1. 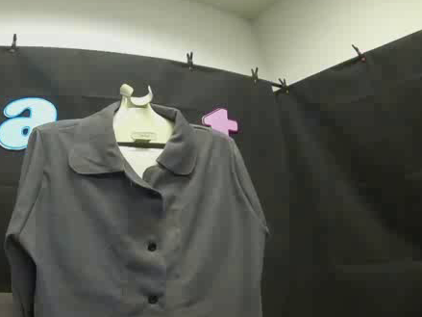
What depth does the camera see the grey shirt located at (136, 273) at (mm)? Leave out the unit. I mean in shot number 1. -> 463
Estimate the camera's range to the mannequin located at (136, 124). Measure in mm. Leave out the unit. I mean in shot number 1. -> 594
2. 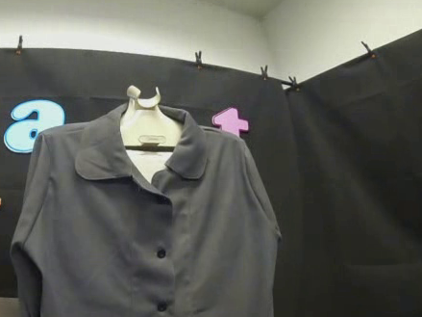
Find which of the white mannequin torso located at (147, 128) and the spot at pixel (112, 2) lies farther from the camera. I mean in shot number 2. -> spot at pixel (112, 2)
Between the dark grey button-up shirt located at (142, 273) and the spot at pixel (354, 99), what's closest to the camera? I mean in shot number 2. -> dark grey button-up shirt located at (142, 273)
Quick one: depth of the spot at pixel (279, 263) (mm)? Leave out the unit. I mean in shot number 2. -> 1307
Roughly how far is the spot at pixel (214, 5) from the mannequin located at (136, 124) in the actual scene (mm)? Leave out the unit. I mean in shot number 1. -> 2495
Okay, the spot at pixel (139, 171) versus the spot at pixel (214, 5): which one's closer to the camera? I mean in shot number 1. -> spot at pixel (139, 171)
